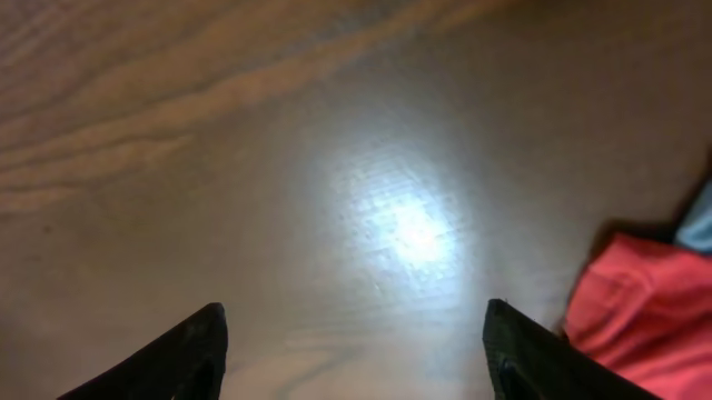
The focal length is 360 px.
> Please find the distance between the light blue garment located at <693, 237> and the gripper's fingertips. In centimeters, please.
about 17.0 cm
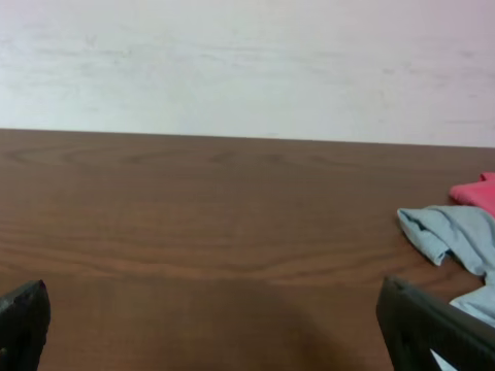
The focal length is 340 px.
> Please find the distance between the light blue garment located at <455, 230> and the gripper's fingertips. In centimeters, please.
about 36.5 cm
